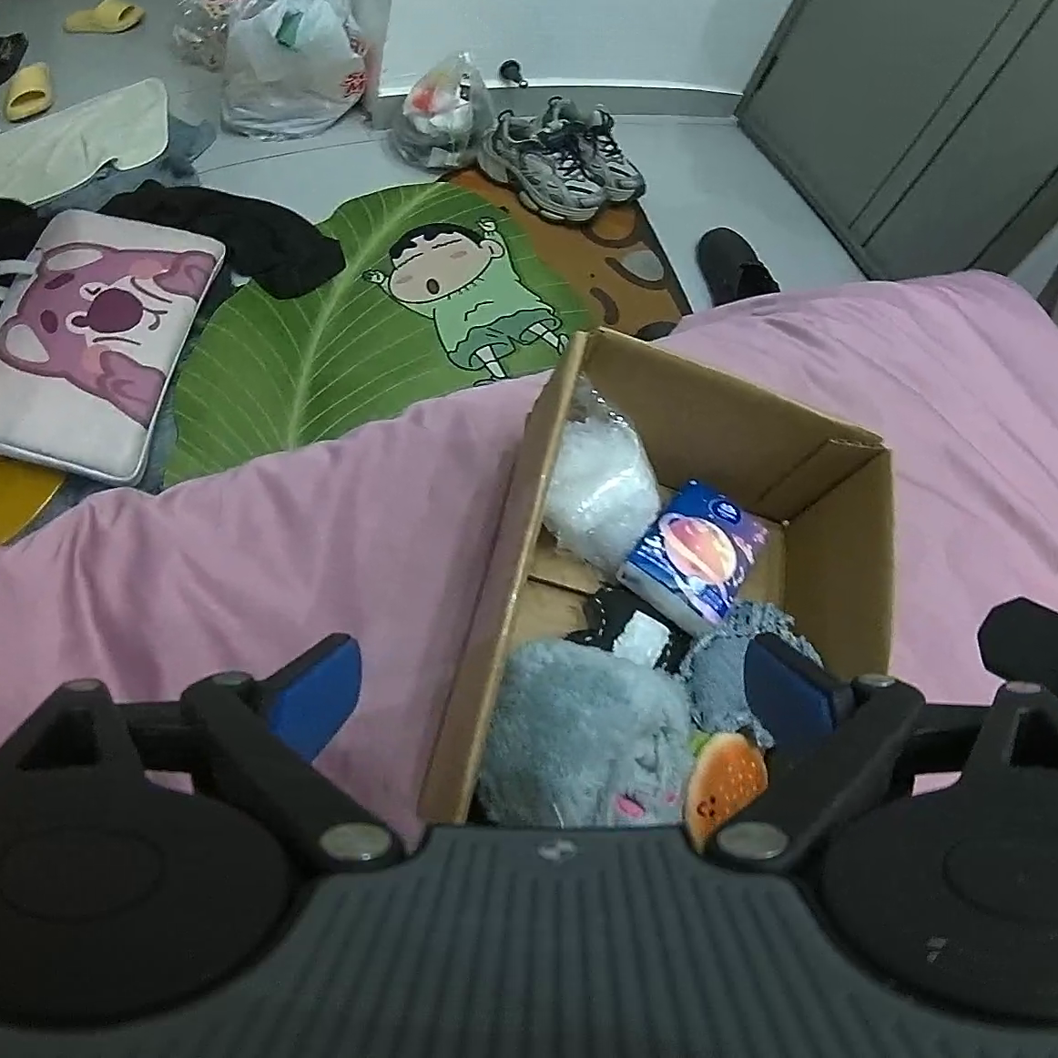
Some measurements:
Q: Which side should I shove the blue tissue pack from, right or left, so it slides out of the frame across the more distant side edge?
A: right
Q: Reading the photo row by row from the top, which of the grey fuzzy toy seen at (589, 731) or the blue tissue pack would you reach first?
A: the blue tissue pack
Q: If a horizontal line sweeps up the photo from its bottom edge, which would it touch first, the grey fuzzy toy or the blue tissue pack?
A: the grey fuzzy toy
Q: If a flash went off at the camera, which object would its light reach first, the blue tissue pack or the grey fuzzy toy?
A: the grey fuzzy toy
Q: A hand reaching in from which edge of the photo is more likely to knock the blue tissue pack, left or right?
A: right
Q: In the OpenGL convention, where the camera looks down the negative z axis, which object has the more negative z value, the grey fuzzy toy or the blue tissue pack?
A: the blue tissue pack
